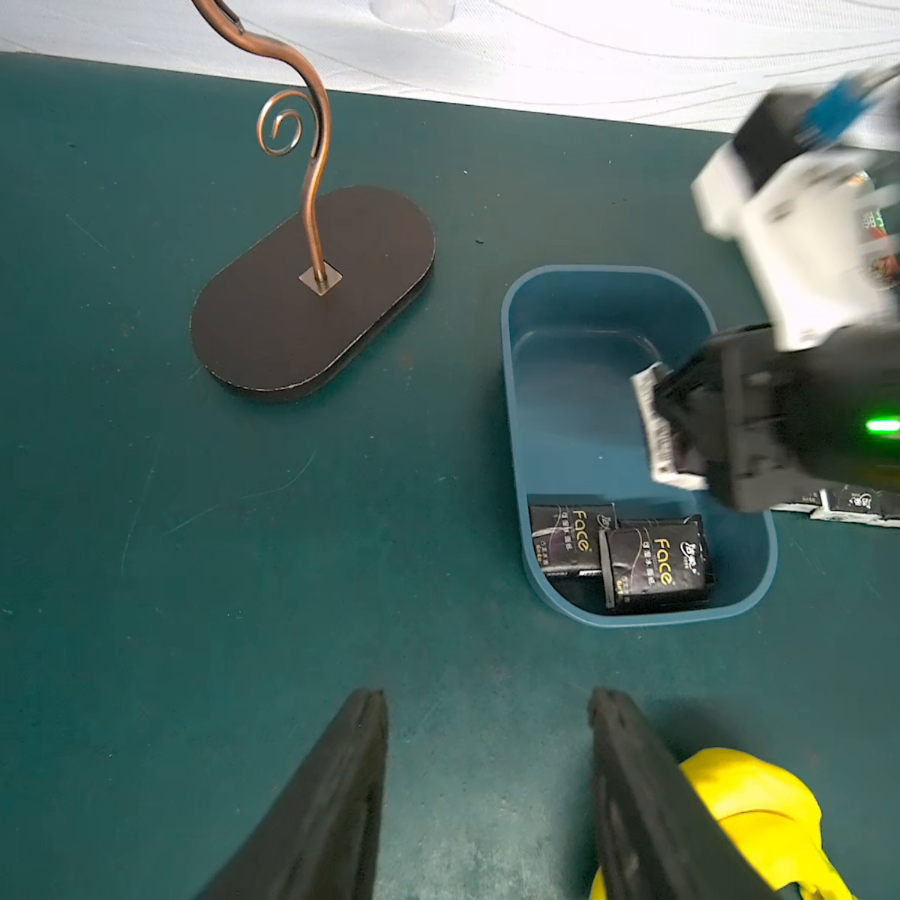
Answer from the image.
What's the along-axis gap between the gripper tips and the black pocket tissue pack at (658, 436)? 18.2 cm
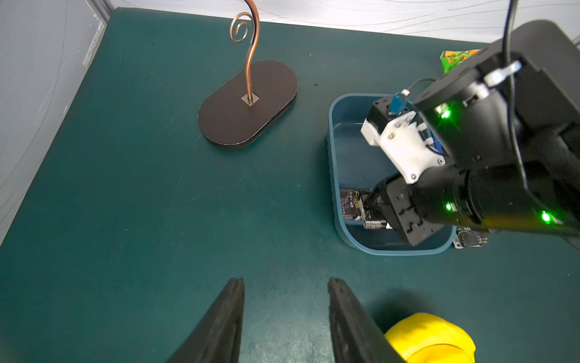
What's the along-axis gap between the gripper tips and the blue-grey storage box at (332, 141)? 23.2 cm
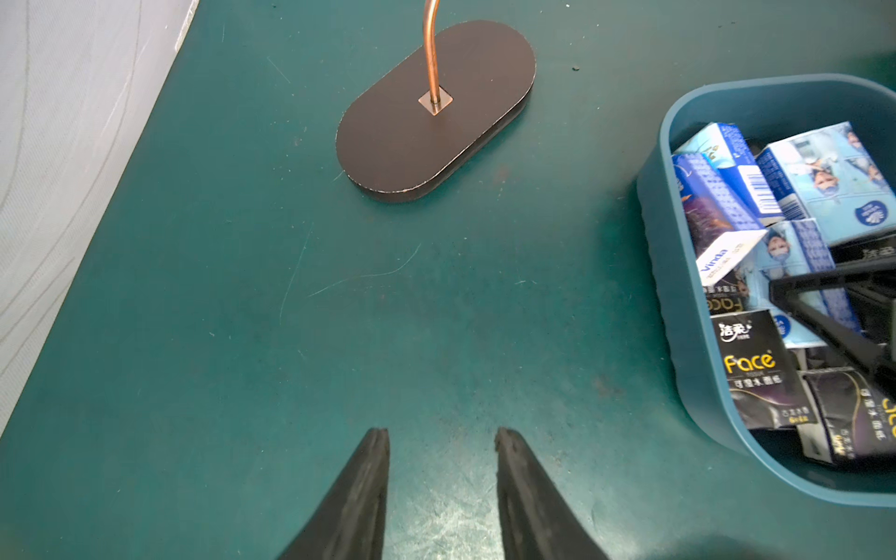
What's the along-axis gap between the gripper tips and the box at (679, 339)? 10.7 cm
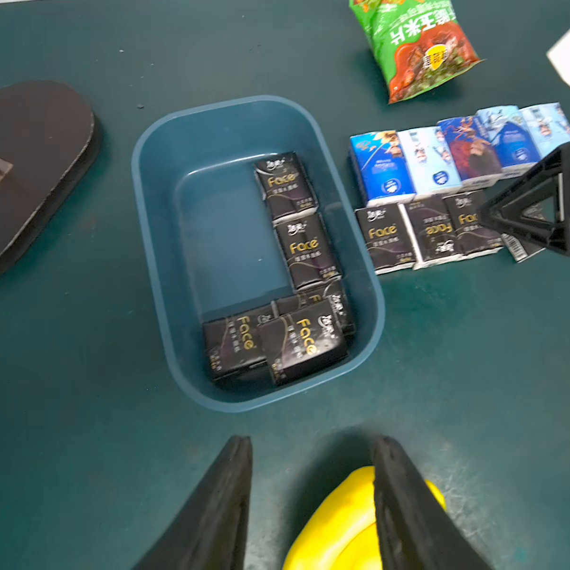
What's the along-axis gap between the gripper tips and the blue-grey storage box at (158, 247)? 17.1 cm
